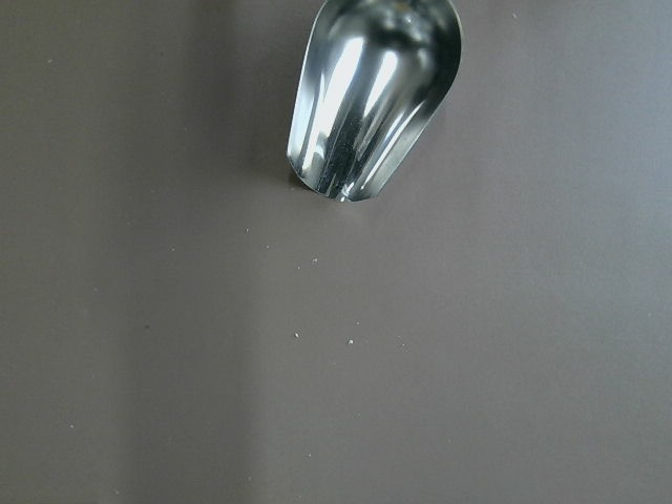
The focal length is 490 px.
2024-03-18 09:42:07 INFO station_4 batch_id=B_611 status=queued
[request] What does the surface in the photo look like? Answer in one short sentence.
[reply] It is a plain, smooth, dark grey-brown surface.
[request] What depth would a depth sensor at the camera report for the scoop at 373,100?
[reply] 32 cm
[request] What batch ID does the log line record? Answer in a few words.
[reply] B_611
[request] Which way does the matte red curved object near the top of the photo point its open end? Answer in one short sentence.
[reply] The curved object isn't matte red but shiny silver, and its open end points toward the bottom of the photo.
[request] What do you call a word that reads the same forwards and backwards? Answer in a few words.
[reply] A palindrome
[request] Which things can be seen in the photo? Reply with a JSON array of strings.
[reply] ["scoop", "small pale specks", "tabletop-like surface"]
